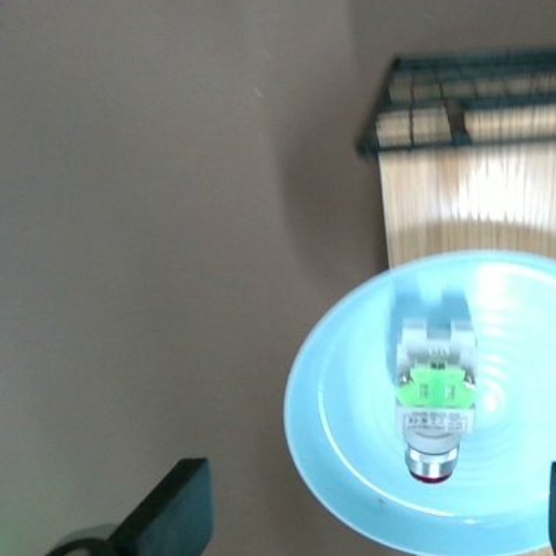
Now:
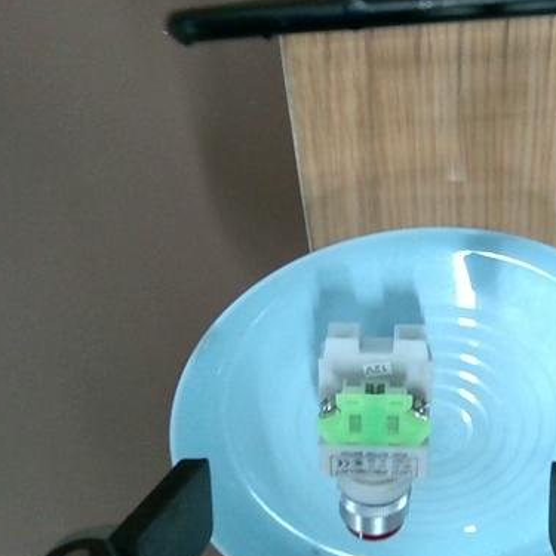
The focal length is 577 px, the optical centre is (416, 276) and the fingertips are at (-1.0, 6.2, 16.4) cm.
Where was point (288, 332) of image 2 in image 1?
[371, 327]
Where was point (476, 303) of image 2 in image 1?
[510, 305]
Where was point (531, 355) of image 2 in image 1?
[551, 345]
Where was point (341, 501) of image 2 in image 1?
[407, 451]
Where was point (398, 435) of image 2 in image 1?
[453, 399]
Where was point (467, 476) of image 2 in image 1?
[501, 440]
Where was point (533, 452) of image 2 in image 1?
[551, 422]
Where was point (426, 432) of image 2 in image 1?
[474, 399]
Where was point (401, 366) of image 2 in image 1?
[456, 350]
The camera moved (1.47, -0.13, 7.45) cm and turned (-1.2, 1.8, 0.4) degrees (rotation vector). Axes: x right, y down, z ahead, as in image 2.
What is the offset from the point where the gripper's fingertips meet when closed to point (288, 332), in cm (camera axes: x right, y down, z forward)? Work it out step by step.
In image 1: (371, 327)
Lens distortion: small
Without the rotation = (371, 327) rotated by (1.2, -1.8, -0.4) degrees = (353, 315)
Parallax in x = 353 − 288 = 65 px
Pixels from centre = 353 − 416 = -63 px
Depth = (focal length × move right − pixels from centre × move ahead) ÷ parallax = (577 × 1.47 − (-63) × 7.45) ÷ 65 = (848.19 − (-469.35)) ÷ 65 = 1317.54 ÷ 65 = 20.3 cm
Right of the camera = (x − centre x) × depth ÷ focal length = (288 − 416) × 20.3 ÷ 577 = -4.5 cm
Down from the camera = (y − centre y) × depth ÷ focal length = (332 − 276) × 20.3 ÷ 577 = 2.0 cm
From the fingertips = (right, down, depth) − fingertips = (-4.5, 2.0, 20.3) − (-1.0, 6.2, 16.4) = (-3.5, -4.2, 3.9) cm
Would closing now pinch that exact spot? no
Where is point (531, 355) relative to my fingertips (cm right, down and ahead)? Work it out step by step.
In image 1: (551, 345)
Lens distortion: small
Without the rotation = (551, 345) rotated by (1.2, -1.8, -0.4) degrees = (532, 331)
Parallax in y = 331 − 355 = -24 px
Pixels from centre = 331 − 276 = 55 px
Depth = (focal length × move down − pixels from centre × move ahead) ÷ parallax = (577 × (-0.13) − 55 × 7.45) ÷ (-24) = (-75.01 − 409.75) ÷ (-24) = -484.76 ÷ (-24) = 20.2 cm
Right of the camera = (x − centre x) × depth ÷ focal length = (531 − 416) × 20.2 ÷ 577 = 4.0 cm
Down from the camera = (y − centre y) × depth ÷ focal length = (355 − 276) × 20.2 ÷ 577 = 2.8 cm
From the fingertips = (right, down, depth) − fingertips = (4.0, 2.8, 20.2) − (-1.0, 6.2, 16.4) = (5.0, -3.4, 3.8) cm
Would closing now pinch that exact spot? no
